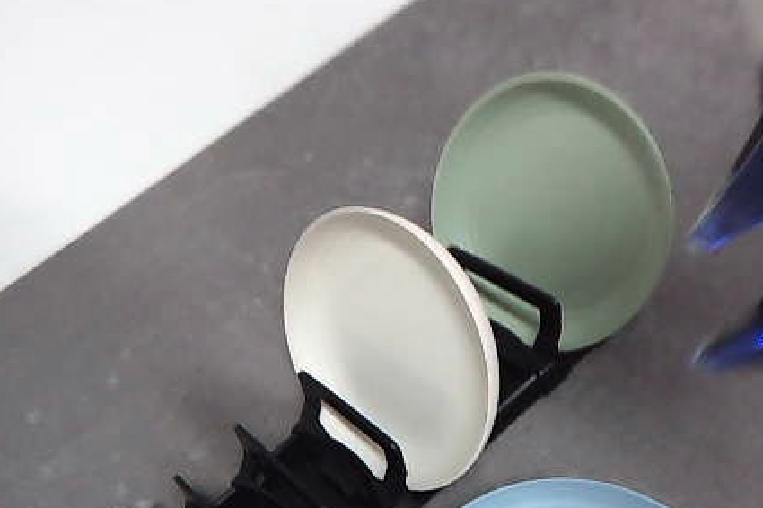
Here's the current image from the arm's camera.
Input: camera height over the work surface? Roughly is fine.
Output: 0.51 m
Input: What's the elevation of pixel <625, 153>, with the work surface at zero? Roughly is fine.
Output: 0.12 m
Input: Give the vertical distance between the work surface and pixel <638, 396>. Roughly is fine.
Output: 0.00 m
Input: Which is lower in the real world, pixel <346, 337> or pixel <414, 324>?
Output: pixel <346, 337>
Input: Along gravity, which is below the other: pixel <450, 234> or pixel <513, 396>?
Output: pixel <513, 396>
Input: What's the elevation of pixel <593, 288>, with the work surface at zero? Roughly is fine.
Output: 0.06 m
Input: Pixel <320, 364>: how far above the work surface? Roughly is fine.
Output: 0.06 m
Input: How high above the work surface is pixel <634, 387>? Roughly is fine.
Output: 0.00 m
